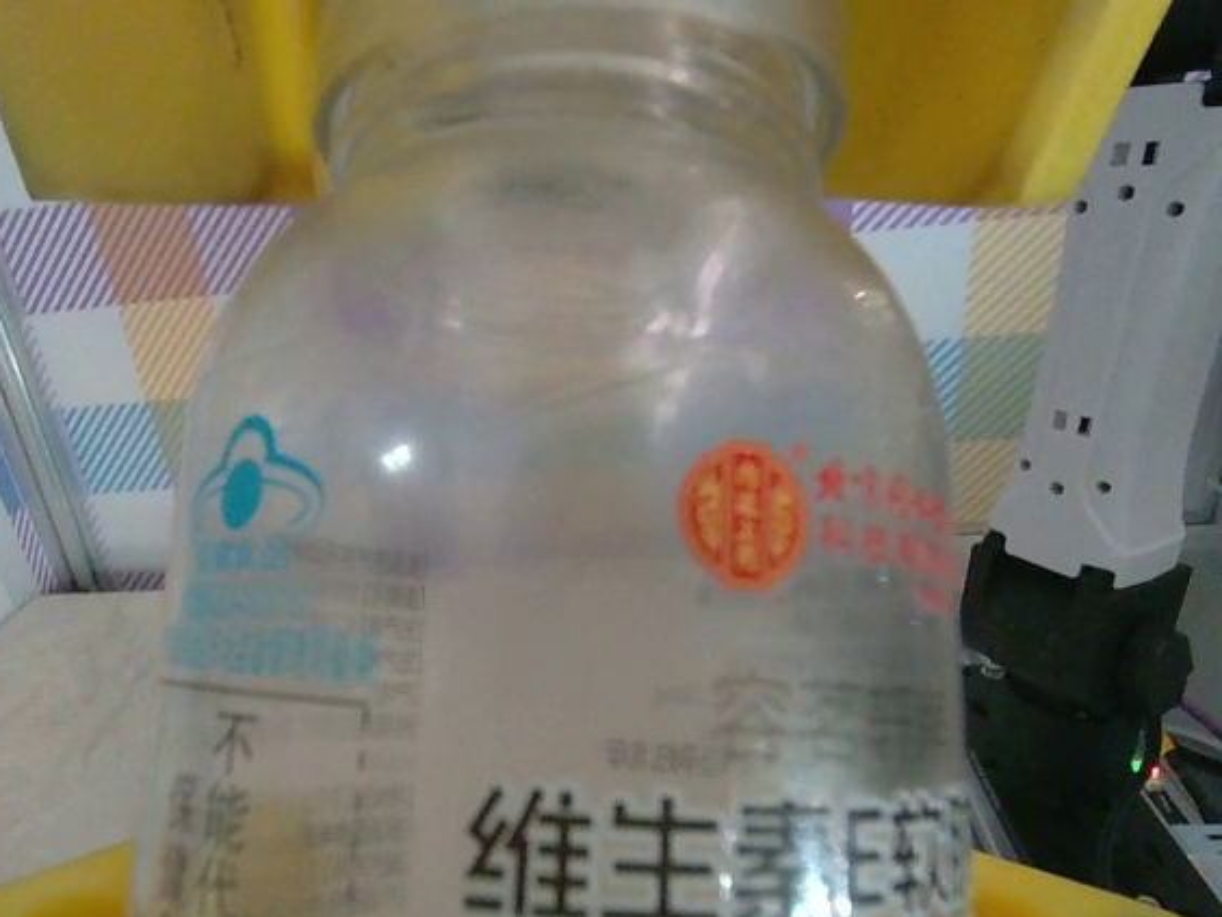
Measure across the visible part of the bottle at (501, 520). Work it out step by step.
Real span ≈ 5.4 cm
Opposite edges: (178, 520), (950, 520)
Span in pixels = 950 - 178 = 772 px
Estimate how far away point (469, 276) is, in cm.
5.6
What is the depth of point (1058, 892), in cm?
6.6
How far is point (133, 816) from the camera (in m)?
0.518
